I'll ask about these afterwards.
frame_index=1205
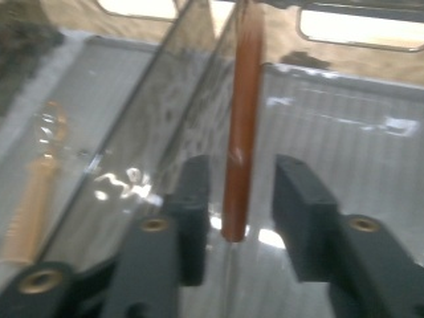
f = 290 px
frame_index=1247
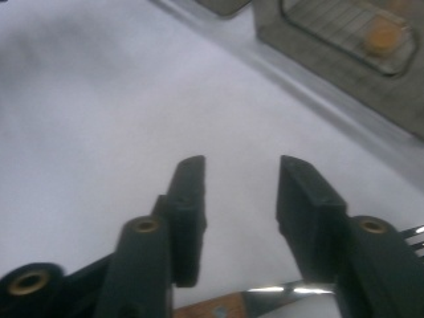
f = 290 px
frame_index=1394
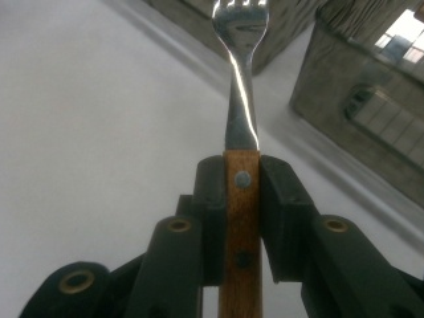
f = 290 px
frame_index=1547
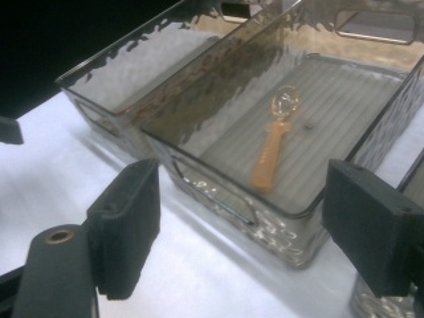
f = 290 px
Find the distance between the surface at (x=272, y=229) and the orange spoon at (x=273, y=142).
116 mm.
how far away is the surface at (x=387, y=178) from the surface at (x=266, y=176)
98 mm.
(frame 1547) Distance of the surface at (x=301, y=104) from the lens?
320 mm.
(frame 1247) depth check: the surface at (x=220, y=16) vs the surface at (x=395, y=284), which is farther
The surface at (x=220, y=16).
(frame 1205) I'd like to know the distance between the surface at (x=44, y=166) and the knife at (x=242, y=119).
203 mm.
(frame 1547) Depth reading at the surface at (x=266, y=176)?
256 mm.
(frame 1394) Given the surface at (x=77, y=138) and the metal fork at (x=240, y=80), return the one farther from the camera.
The surface at (x=77, y=138).
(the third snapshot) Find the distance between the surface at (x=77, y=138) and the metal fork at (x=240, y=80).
148 mm.
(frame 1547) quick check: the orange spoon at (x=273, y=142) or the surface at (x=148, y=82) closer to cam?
The orange spoon at (x=273, y=142).
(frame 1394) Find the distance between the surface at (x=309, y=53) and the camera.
151 mm.
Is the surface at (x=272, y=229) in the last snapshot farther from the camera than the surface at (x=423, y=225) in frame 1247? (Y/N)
Y.
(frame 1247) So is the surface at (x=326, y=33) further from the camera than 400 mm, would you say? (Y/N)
N.
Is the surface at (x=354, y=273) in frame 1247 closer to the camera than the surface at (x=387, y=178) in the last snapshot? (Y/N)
Y.
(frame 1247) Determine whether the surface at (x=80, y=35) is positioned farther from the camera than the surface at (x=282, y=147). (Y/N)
Y.
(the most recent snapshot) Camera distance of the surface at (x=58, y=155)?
372 mm.
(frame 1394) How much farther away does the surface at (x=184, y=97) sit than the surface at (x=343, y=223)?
142 mm.
